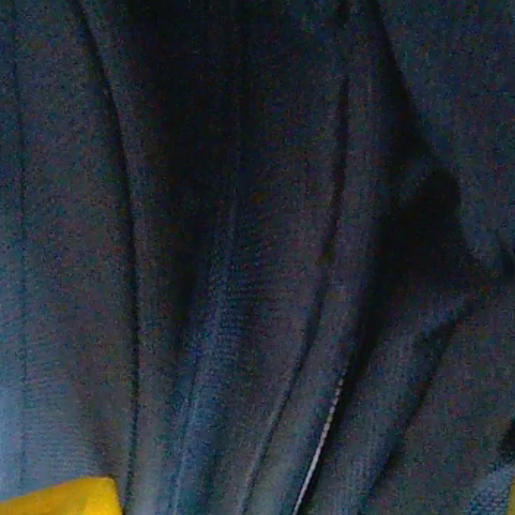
How far away does the backpack near (271, 228) sit from the point where this was shot, in m?
=> The camera is 0.095 metres from the backpack near (271, 228).
What vertical correction in the tool frame aligns the tool tip with the backpack near (271, 228), in m?
=> Approximately 0.039 metres up.
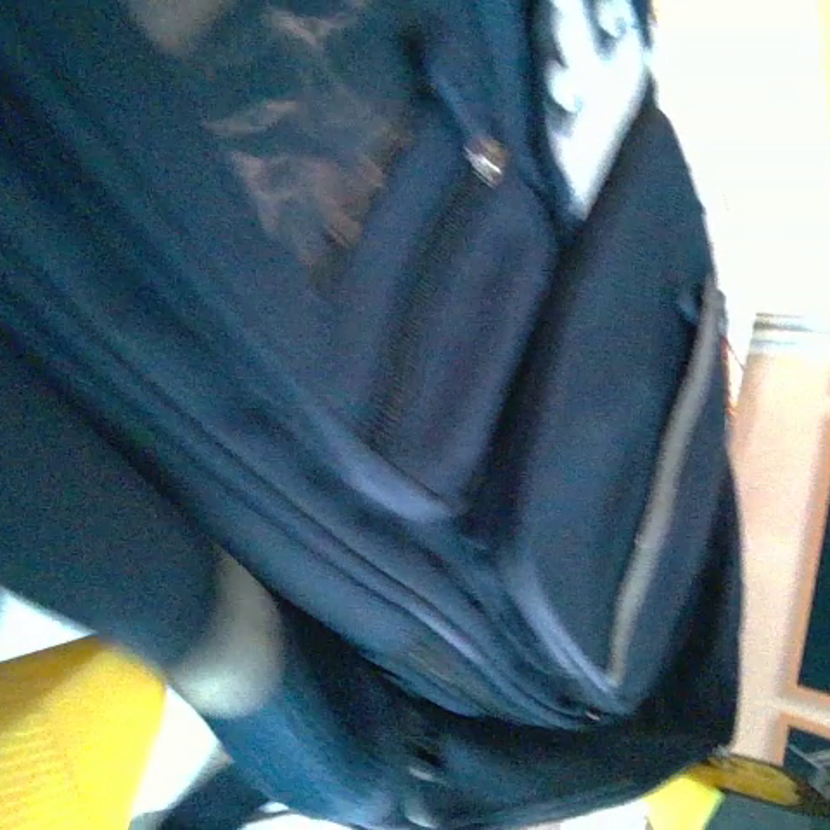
How far away does the blurred backpack near (459, 431) sit from the point where this was shot, in m?
=> The camera is 0.172 metres from the blurred backpack near (459, 431).
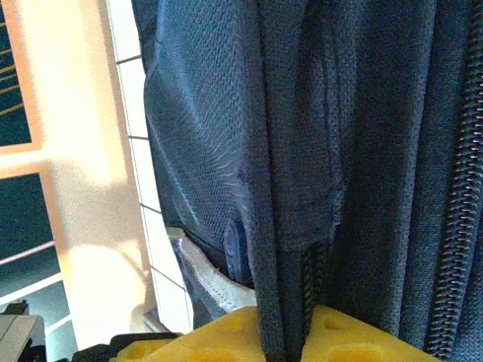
How far away does the zipper near (471, 142) sit from the point where this was shot, in m?
=> The camera is 0.087 metres from the zipper near (471, 142).
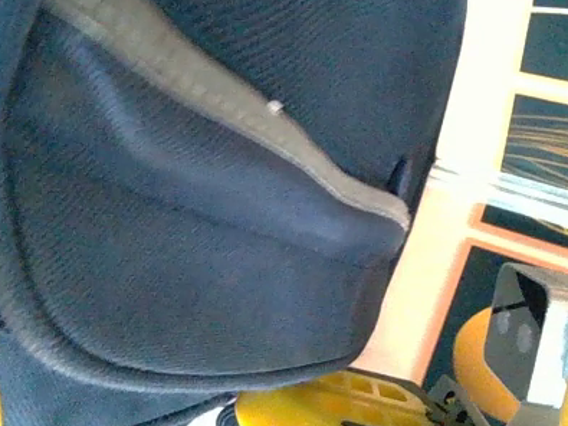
How far away does the backpack pocket near (173, 199) sit from the point where this was shot, in m?
=> The camera is 0.125 metres from the backpack pocket near (173, 199).
